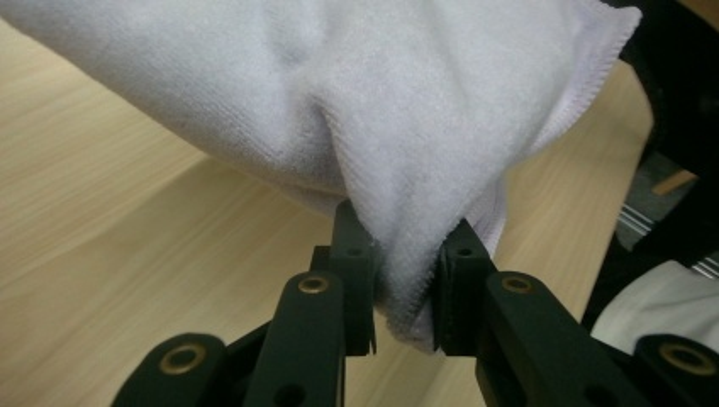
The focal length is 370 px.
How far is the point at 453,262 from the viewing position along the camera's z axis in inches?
3.07

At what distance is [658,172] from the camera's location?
1363mm

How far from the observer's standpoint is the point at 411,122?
0.092 m

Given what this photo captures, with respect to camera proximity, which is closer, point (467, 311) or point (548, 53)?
point (467, 311)

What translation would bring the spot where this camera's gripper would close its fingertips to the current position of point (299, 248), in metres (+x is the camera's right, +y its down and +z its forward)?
(-0.048, 0.021, 0.120)

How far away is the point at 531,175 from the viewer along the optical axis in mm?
312

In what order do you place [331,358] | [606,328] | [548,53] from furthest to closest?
1. [606,328]
2. [548,53]
3. [331,358]

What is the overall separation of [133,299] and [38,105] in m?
0.160

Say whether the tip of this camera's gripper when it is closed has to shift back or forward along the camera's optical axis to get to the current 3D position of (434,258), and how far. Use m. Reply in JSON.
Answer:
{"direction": "back", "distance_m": 0.024}

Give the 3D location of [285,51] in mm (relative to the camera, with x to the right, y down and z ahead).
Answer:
(-21, -43, 103)

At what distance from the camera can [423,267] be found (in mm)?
89

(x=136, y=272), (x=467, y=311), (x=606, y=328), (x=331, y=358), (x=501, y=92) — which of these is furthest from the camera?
(x=606, y=328)

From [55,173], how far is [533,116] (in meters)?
0.267

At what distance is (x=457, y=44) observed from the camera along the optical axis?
4.17 inches

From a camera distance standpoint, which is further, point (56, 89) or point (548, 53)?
point (56, 89)

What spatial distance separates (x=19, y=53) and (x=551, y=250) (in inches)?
16.46

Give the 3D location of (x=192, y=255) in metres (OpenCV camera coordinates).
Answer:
(-0.099, 0.030, 0.218)

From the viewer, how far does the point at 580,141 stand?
0.350 meters

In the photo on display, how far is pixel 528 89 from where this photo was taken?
0.342 feet

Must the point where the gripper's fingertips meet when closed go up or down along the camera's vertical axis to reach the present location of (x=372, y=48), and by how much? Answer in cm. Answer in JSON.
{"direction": "up", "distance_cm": 4.7}

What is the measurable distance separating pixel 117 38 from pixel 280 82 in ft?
0.136

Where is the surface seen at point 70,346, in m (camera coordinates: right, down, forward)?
(-0.144, 0.071, 0.182)

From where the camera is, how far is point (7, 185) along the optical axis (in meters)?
0.216

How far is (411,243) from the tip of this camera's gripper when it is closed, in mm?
24

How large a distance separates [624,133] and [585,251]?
17.3 cm

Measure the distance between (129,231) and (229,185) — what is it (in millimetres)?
64

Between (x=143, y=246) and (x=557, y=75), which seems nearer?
(x=557, y=75)
